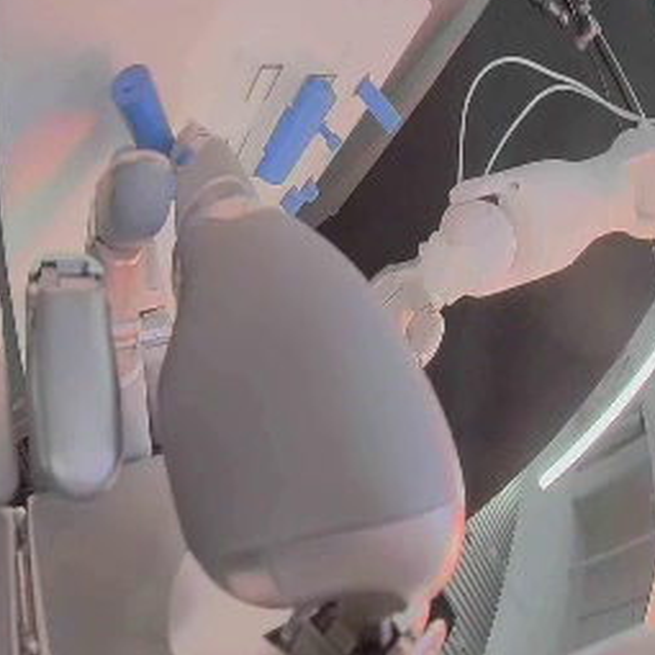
What depth would a depth sensor at the camera report for the spot at (255, 134)? Round it. Don't use digits. Answer: Eighteen centimetres
I'm wondering how far the spot at (255, 134) is from the spot at (201, 34). Round it. Don't use digits. Answer: Seven centimetres
How much distance separates the camera from the spot at (6, 191)? Round it. Don't use digits. Answer: Eight centimetres
quick q: the spot at (509, 217) under 30 centimetres from the cam? Answer yes or no. Answer: No
How far is the spot at (55, 237) from me, looking through this camera? Round it. Don't use digits. Answer: Twelve centimetres
